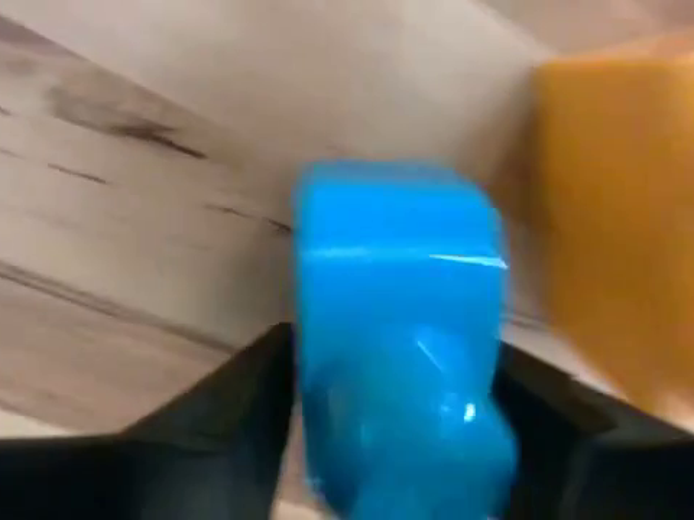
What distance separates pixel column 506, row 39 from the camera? 9.4 cm
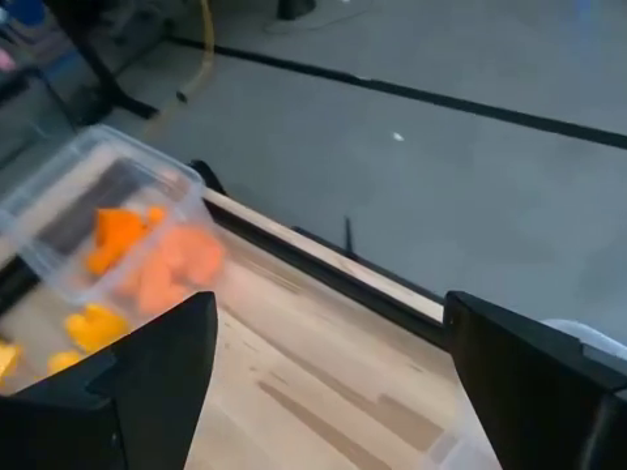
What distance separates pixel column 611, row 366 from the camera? 6.8 cm
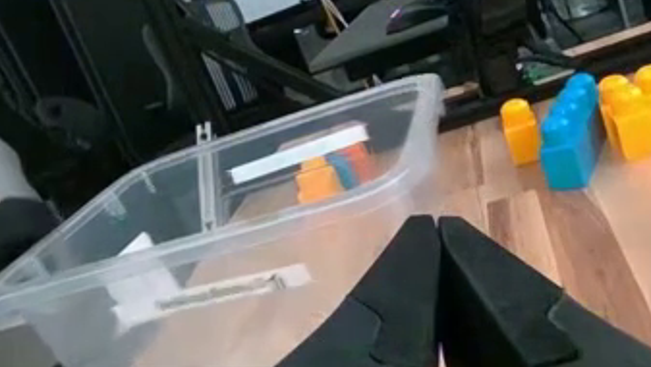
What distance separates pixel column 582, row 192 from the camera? 49.8 cm
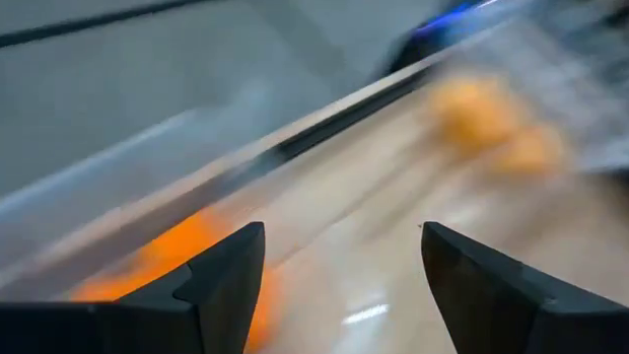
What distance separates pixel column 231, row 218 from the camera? 34.7 cm
